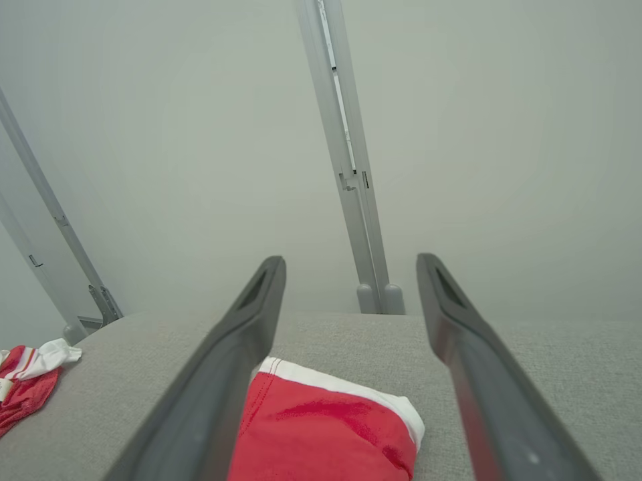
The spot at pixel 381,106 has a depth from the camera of 59 centimetres.
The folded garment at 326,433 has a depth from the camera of 24 centimetres.
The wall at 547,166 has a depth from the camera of 52 centimetres.
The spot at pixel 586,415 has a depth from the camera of 25 centimetres.
